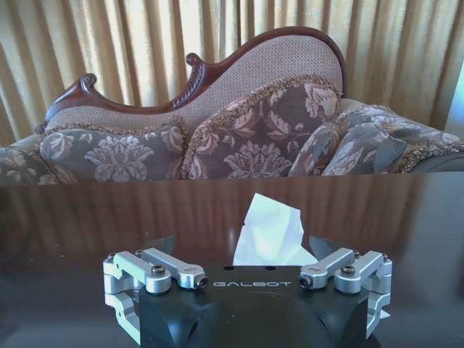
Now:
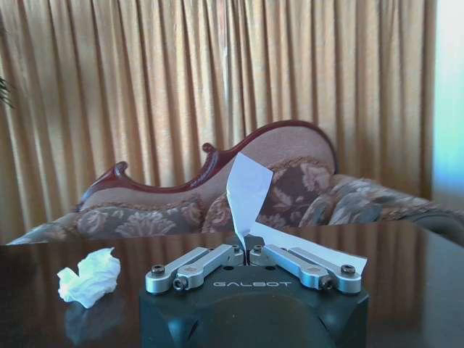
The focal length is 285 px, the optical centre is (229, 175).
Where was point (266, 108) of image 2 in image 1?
[266, 11]
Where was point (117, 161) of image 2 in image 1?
[86, 73]
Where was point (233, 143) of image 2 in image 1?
[225, 55]
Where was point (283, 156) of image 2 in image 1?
[283, 73]
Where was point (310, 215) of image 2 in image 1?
[311, 147]
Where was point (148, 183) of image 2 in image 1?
[126, 101]
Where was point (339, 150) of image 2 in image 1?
[349, 68]
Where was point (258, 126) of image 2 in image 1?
[255, 34]
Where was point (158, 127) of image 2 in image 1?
[134, 31]
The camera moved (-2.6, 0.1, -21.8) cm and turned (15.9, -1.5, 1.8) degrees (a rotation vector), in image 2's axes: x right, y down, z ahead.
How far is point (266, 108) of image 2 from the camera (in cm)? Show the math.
Same point in image 1: (266, 11)
Lens distortion: small
With the camera's turn undone = (266, 11) rotated by (-15.9, 1.5, -1.8) degrees = (266, 102)
Shift in y = 102 - 108 = -6 px, too small to triangulate
Depth by eye ≈ 231.6 cm
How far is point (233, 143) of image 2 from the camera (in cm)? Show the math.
Same point in image 1: (225, 55)
Lens distortion: small
With the camera's turn undone = (225, 55) rotated by (-15.9, 1.5, -1.8) degrees = (230, 140)
Shift in x = 230 - 233 = -3 px, too small to triangulate
Depth by eye ≈ 229.3 cm
